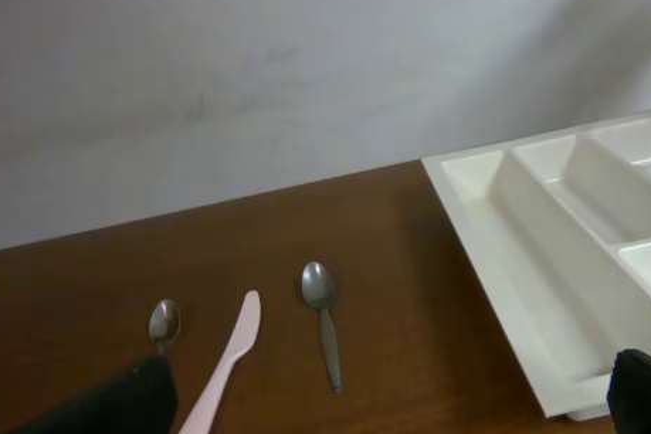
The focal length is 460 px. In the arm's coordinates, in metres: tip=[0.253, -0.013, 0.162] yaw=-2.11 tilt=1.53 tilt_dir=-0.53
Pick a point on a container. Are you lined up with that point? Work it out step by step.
Container: pixel (536, 298)
Spot straight below the gripper: below the image
Error right in the image ≈ 0.085 m
Error up in the image ≈ 0.221 m
Image right, in the arm's axes = (cos(yaw), sin(yaw)) = (cos(-2.11), sin(-2.11)) = (-0.513, -0.858)
Image up, in the arm's axes = (-sin(yaw), cos(yaw)) = (0.858, -0.513)
Move = error right · image right + error up · image up = 0.085 · (-0.513, -0.858) + 0.221 · (0.858, -0.513) = (0.146, -0.186) m
Target = tip + move = (0.253, -0.013) + (0.146, -0.186) = (0.399, -0.199) m
Length of the move = √(0.146² + (-0.186)²) = 0.236 m
Lined up (within 0.02 m)? 0.236 ≥ 0.02, so no
